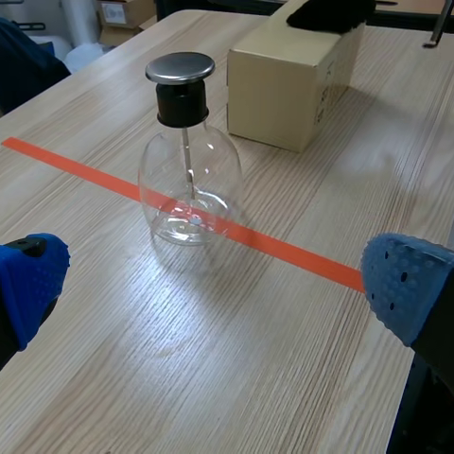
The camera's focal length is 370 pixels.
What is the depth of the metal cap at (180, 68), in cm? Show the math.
Actual size: about 4.8 cm
Opposite edges: (146, 68), (214, 68)
Size in pixels = 214 - 146 = 68 px
Depth = focal length * actual size / size in pixels = 370 * 4.8 / 68 = 26.1 cm
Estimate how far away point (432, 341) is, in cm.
8.6
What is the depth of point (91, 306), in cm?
31.7
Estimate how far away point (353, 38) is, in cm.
42.7
